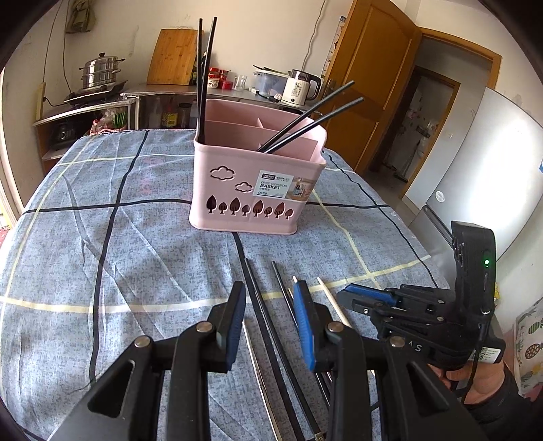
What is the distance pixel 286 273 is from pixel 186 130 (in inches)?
17.07

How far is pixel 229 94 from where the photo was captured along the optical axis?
3.185 feet

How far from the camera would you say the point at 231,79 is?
1.170 m

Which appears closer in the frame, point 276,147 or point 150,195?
point 276,147

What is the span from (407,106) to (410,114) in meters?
0.302

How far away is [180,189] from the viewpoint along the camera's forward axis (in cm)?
28.4

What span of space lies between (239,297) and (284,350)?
103mm

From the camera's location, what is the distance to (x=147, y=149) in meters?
0.349

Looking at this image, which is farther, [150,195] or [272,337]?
[150,195]

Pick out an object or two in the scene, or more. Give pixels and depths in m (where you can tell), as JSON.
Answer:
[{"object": "blue checked cloth", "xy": [102, 237], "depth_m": 0.187}, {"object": "steel counter", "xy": [163, 92], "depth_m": 0.771}, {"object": "fridge", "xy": [482, 170]}, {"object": "kettle", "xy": [300, 88], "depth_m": 0.993}, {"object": "wooden door", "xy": [367, 85], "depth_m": 1.133}, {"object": "pink divided basket", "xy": [238, 183], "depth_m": 0.215}]

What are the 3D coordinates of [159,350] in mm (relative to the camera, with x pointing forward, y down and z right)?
(65, 47, -43)

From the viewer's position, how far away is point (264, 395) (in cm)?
13.3

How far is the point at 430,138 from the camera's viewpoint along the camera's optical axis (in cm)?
264.9

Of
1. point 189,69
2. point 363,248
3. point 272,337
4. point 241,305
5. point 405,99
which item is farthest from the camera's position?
point 405,99

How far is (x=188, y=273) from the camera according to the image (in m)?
0.197

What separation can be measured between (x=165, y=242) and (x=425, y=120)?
4.252 meters

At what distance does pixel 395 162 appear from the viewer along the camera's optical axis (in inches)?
120.58

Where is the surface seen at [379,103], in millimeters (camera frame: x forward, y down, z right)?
(1277, -1050, 899)
